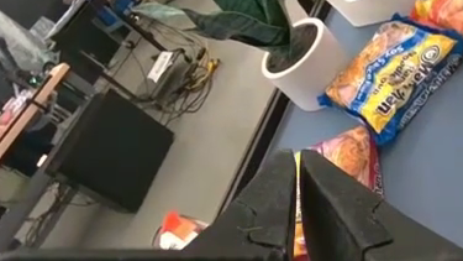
the packet near <409, 59> aperture needed:
12.0 centimetres
depth reading for the packet near <409, 59>:
41.0 centimetres
